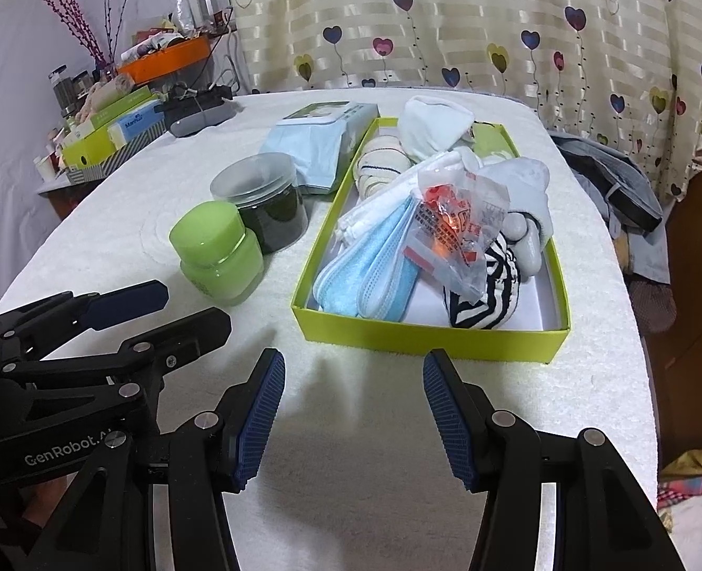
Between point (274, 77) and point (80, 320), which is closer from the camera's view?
point (80, 320)

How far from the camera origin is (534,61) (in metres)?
0.518

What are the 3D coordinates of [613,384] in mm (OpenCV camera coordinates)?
(159, 62, 142)

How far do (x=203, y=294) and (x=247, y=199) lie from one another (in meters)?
0.082

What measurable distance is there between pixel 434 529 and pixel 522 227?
0.171 meters

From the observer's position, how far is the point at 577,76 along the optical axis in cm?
53.5

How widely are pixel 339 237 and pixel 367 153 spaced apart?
9.0 cm

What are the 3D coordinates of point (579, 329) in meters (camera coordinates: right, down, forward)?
(0.148, 0.030, 0.171)

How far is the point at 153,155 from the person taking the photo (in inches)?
19.53

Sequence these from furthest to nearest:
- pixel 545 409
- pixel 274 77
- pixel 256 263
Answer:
pixel 274 77
pixel 256 263
pixel 545 409

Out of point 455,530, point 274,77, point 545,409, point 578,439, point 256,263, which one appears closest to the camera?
point 578,439

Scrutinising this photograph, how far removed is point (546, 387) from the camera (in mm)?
152

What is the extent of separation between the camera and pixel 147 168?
453mm

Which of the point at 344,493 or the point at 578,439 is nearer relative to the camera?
the point at 578,439

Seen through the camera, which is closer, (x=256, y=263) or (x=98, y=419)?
(x=98, y=419)

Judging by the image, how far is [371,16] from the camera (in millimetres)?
565

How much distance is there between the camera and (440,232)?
16.9 centimetres

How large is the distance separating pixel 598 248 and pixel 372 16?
714 mm

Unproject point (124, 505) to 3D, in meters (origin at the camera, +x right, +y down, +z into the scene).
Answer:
(-0.047, 0.047, 0.043)

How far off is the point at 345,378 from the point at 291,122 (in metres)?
0.233

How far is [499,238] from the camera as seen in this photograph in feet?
0.580

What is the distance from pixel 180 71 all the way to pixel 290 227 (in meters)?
0.863

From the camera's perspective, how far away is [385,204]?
20.7 cm
